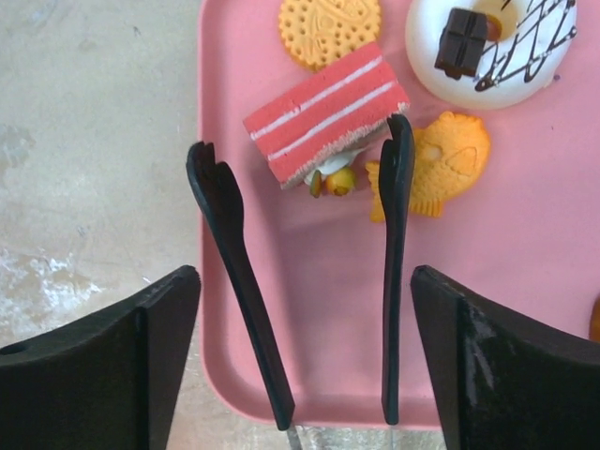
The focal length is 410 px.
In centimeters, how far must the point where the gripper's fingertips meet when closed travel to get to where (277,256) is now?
5.2

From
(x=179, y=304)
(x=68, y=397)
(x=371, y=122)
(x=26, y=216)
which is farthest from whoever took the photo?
(x=26, y=216)

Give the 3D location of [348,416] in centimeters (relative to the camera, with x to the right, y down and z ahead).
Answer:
(2.4, 9.4, 19.6)

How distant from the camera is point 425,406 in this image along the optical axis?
7.57 inches

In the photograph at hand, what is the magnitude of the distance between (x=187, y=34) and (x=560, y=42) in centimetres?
16.9

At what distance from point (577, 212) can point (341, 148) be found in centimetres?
11.5

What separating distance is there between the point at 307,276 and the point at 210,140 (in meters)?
0.082

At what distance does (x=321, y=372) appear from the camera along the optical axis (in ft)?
0.649

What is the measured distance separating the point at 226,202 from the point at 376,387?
114 millimetres

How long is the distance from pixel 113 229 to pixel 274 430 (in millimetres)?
131

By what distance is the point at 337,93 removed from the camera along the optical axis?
17.0cm

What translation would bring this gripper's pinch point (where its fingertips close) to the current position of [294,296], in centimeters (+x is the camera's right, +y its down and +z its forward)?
(-0.4, 1.7, 5.0)

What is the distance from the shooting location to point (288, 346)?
19.9 cm

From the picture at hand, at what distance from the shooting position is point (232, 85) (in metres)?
0.202

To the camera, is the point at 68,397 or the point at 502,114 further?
the point at 502,114

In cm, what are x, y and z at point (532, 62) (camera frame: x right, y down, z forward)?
(9.2, -6.4, 15.8)

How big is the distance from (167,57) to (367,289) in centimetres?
15.4

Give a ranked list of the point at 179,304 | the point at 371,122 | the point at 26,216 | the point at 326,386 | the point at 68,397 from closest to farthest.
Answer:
the point at 68,397 → the point at 179,304 → the point at 371,122 → the point at 326,386 → the point at 26,216

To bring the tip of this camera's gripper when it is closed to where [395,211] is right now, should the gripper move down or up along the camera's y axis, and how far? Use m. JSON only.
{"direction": "up", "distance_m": 0.023}

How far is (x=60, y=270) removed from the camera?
0.215 metres

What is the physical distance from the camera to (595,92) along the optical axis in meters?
0.183

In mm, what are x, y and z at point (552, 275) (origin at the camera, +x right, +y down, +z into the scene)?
(118, 23, 185)

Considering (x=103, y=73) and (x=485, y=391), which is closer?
(x=485, y=391)

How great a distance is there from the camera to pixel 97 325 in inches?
3.59

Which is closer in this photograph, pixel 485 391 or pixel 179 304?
pixel 485 391

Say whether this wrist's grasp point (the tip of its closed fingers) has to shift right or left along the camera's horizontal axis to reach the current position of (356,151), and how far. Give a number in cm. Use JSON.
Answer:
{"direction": "right", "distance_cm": 2.4}

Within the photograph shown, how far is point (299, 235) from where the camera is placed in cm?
19.8
